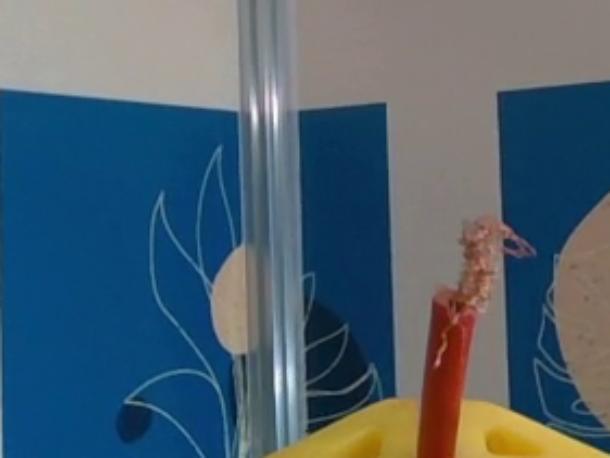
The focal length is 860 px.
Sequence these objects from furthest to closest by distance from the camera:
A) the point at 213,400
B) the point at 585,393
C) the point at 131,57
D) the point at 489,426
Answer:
the point at 213,400
the point at 131,57
the point at 585,393
the point at 489,426

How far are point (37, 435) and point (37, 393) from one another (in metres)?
0.029

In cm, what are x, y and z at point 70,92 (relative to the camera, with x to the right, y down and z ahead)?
(-18.0, -10.8, 68.6)

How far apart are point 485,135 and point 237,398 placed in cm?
33.8

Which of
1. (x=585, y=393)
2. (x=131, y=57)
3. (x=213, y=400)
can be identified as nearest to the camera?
(x=585, y=393)

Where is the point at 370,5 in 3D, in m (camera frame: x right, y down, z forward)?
(0.062, -0.212, 0.792)

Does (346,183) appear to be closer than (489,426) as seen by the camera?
No

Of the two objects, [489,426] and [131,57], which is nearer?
[489,426]

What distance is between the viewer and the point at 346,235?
818mm

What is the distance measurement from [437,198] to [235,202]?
19.7 centimetres

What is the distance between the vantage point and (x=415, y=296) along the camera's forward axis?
2.548ft

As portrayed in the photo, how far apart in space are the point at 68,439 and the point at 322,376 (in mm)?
246

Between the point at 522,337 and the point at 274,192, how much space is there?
275 mm

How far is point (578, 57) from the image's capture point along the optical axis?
677mm

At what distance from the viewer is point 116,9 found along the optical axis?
2.360 ft

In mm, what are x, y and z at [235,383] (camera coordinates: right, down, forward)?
(-62, 141, 832)

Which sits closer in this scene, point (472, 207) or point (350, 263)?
point (472, 207)

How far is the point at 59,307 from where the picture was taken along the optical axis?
679 millimetres

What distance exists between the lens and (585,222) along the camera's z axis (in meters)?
0.681

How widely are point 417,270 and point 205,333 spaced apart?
199 millimetres

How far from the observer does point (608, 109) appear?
2.179 ft

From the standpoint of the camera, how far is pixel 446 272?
2.486 ft

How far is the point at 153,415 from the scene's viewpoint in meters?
0.753
